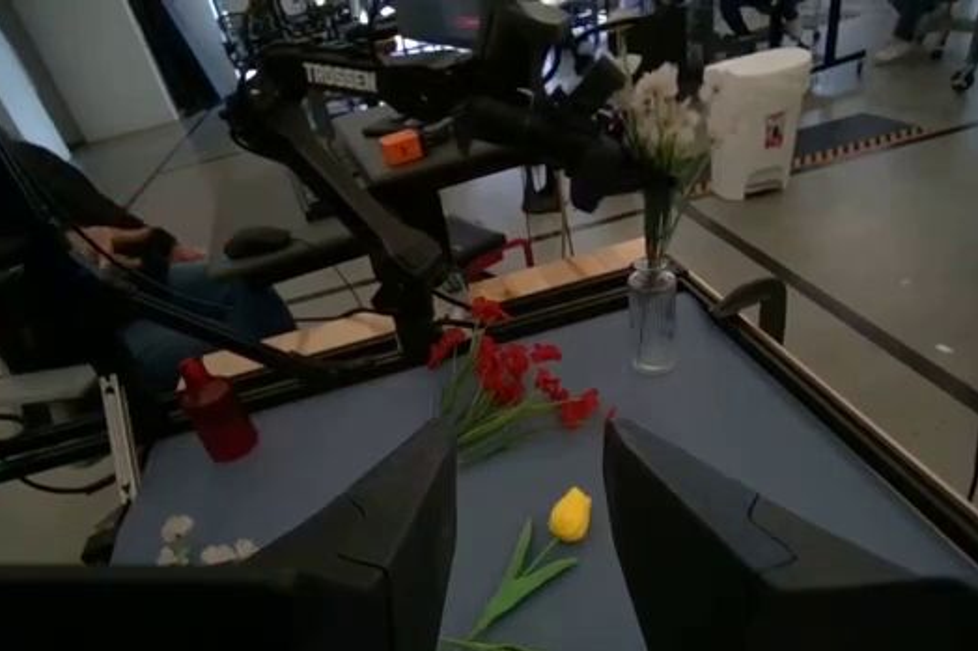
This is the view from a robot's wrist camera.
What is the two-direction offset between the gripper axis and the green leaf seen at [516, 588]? right by 2.0 centimetres; down by 31.4 centimetres
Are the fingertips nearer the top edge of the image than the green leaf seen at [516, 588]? yes
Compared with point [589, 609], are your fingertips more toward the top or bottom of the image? top
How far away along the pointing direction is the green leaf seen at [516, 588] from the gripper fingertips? 30.0 centimetres
